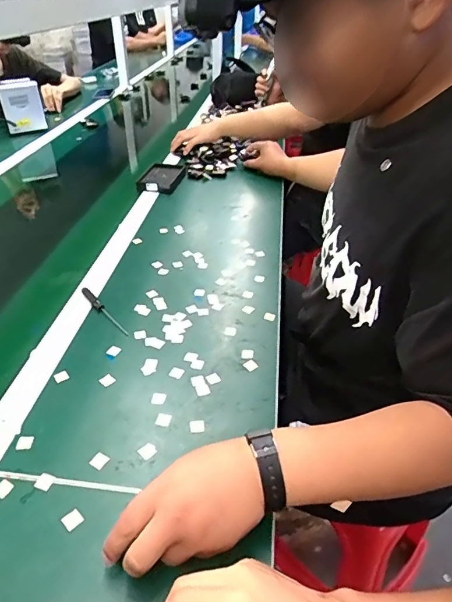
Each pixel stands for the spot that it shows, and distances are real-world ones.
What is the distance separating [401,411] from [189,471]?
0.22m

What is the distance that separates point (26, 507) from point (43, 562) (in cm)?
6.0

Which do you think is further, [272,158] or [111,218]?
[272,158]

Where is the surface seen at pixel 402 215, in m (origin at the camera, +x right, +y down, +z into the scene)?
(0.167, -0.082, 0.414)

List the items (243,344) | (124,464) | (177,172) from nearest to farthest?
(124,464) < (243,344) < (177,172)

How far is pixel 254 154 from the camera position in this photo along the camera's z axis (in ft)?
3.90

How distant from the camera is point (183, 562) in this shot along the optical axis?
1.222 feet

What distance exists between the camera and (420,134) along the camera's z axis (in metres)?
0.50

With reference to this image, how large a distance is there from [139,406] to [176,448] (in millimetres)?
79

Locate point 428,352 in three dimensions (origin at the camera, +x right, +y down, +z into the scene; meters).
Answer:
(0.197, 0.050, 0.423)

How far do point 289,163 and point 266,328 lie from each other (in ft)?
2.11

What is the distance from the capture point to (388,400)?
591 millimetres

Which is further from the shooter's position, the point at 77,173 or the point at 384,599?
the point at 77,173

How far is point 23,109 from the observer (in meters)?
1.40

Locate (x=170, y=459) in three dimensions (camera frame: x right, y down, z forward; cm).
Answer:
(-6.2, 17.5, 48.1)

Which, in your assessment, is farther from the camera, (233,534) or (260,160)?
(260,160)

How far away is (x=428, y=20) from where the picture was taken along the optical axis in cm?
37.4

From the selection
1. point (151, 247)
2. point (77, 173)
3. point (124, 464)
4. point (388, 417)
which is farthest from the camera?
point (77, 173)

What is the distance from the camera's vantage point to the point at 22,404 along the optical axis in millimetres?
530

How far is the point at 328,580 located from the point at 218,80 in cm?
168.2

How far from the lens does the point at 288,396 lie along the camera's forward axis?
0.75m

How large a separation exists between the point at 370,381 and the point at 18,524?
1.460 feet

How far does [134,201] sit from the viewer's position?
1019 mm
